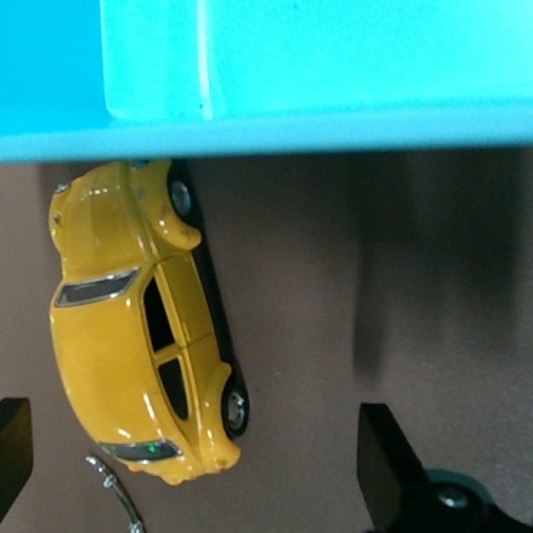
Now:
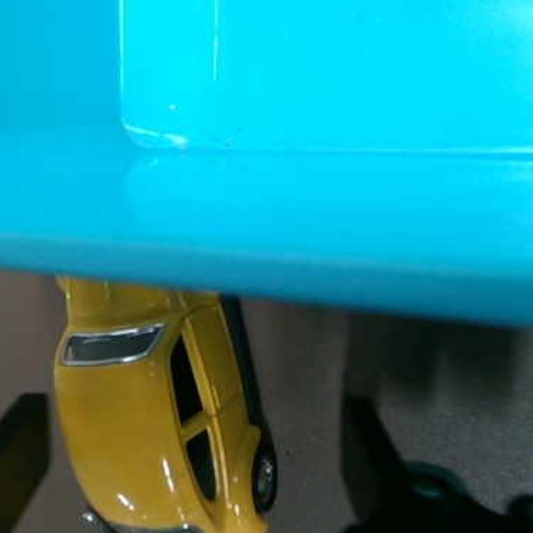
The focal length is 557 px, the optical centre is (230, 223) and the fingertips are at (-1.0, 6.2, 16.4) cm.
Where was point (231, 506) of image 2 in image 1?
[203, 428]
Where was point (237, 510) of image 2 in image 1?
[209, 434]
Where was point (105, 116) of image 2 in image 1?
[86, 96]
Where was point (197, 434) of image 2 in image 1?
[169, 360]
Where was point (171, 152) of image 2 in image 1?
[145, 124]
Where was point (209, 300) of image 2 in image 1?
[182, 251]
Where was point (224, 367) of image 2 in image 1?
[194, 308]
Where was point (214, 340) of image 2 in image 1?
[185, 285]
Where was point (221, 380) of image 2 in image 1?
[191, 318]
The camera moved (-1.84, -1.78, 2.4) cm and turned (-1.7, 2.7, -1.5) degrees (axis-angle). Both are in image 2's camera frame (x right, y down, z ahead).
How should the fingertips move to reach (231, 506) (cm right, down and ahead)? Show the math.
Same point in image 1: (203, 428)
Lens distortion: small
With the camera's turn undone = (203, 428) rotated by (1.7, -2.7, 1.5) degrees = (172, 409)
Disparity in y = 409 - 506 = -97 px
Pixels from centre = 409 - 223 = 186 px
Depth = (focal length * move down - pixels from centre * move ahead) / disparity = (557 * (-1.78) - 186 * 2.4) / (-97) = (-991.46 - 446.4) / (-97) = -1437.86 / (-97) = 14.8 cm
Right of the camera = (x - centre x) * depth / focal length = (231 - 230) * 14.8 / 557 = 0.0 cm
Down from the camera = (y - centre y) * depth / focal length = (506 - 223) * 14.8 / 557 = 7.5 cm
Offset = (right, down, depth) - fingertips = (0.0, 7.5, 14.8) - (-1.0, 6.2, 16.4) = (1.0, 1.3, -1.6) cm
Between the fingers? maybe
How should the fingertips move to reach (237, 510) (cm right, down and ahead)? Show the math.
Same point in image 1: (209, 434)
Lens distortion: small
With the camera's turn undone = (209, 434) rotated by (1.7, -2.7, 1.5) degrees = (178, 415)
Disparity in y = 415 - 510 = -95 px
Pixels from centre = 415 - 223 = 192 px
Depth = (focal length * move down - pixels from centre * move ahead) / disparity = (557 * (-1.78) - 192 * 2.4) / (-95) = (-991.46 - 460.8) / (-95) = -1452.26 / (-95) = 15.3 cm
Right of the camera = (x - centre x) * depth / focal length = (237 - 230) * 15.3 / 557 = 0.2 cm
Down from the camera = (y - centre y) * depth / focal length = (510 - 223) * 15.3 / 557 = 7.9 cm
Offset = (right, down, depth) - fingertips = (0.2, 7.9, 15.3) - (-1.0, 6.2, 16.4) = (1.2, 1.7, -1.1) cm
Between the fingers? maybe
